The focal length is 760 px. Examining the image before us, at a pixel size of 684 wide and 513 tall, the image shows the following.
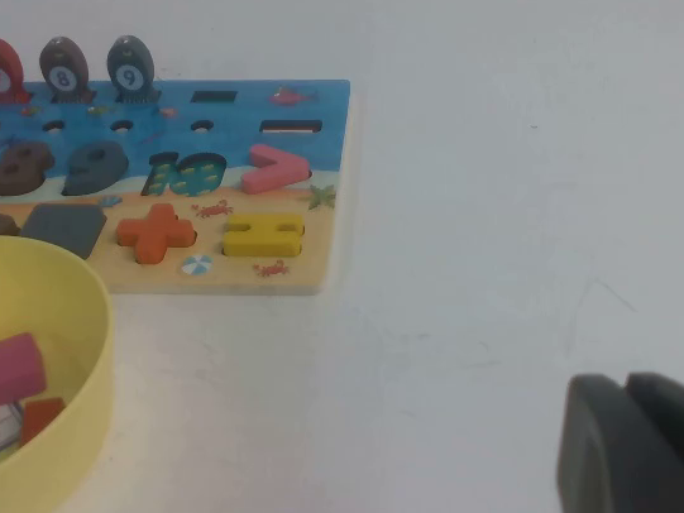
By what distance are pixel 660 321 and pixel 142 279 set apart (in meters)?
0.20

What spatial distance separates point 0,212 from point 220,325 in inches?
5.18

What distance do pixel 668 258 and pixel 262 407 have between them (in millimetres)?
165

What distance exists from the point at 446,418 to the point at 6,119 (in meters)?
0.30

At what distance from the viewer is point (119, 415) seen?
0.853 feet

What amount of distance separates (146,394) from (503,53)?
0.28 meters

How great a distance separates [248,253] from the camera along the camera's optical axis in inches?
12.55

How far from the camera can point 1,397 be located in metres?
0.27

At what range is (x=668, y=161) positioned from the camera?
1.134 feet

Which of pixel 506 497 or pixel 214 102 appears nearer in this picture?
pixel 506 497

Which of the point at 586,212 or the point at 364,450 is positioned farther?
the point at 586,212

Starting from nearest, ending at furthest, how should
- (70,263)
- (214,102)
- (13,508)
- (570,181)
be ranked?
1. (13,508)
2. (70,263)
3. (570,181)
4. (214,102)

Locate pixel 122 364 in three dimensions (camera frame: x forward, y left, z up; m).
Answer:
(0.279, 0.081, -0.040)

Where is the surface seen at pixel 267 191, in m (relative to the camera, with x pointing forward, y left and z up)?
(0.358, 0.035, 0.031)

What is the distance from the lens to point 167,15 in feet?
1.67

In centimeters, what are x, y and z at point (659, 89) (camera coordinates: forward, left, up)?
(39.2, -15.8, 8.4)

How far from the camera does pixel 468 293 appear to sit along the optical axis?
0.954 feet

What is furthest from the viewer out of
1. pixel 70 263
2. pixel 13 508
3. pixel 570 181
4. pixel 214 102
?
pixel 214 102

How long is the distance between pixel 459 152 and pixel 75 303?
0.616ft

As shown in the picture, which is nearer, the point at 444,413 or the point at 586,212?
the point at 444,413

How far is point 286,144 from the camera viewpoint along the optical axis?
37.9 cm

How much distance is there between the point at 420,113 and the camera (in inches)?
15.48

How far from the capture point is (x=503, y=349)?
268mm
